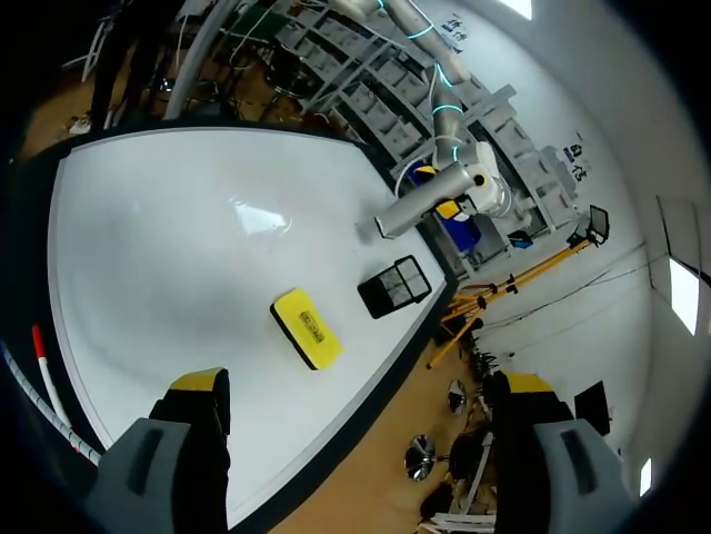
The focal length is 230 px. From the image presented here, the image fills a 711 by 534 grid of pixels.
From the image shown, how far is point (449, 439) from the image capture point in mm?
1536

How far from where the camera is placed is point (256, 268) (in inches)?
12.12

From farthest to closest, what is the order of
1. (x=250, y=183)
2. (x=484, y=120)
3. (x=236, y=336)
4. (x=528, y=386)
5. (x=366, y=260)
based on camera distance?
(x=484, y=120) → (x=366, y=260) → (x=250, y=183) → (x=236, y=336) → (x=528, y=386)

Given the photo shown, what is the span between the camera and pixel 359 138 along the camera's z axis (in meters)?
2.066

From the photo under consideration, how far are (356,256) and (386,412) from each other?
122.7 cm

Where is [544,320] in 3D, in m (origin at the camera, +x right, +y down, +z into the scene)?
(2.007, 0.531, 1.942)

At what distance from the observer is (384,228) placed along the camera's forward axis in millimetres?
409

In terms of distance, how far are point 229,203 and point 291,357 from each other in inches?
9.93

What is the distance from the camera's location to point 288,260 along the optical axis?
355mm

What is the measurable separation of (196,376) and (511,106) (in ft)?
7.329

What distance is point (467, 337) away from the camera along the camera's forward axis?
2375 mm

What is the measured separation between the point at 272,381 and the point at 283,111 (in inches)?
98.48

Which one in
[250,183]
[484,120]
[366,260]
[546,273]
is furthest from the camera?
[546,273]

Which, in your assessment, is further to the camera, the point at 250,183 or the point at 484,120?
the point at 484,120

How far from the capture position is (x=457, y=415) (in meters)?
1.750

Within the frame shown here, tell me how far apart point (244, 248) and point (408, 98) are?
2190 millimetres

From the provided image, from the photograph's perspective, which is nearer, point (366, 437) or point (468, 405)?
point (366, 437)

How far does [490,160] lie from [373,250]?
1.253 ft

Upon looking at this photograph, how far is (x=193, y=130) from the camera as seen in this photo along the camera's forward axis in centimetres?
30.7

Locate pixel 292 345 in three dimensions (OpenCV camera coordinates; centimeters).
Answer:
(-9.2, 9.8, 29.6)

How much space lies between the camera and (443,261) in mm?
811

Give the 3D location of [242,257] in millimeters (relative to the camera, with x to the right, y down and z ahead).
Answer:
(-167, -21, 300)
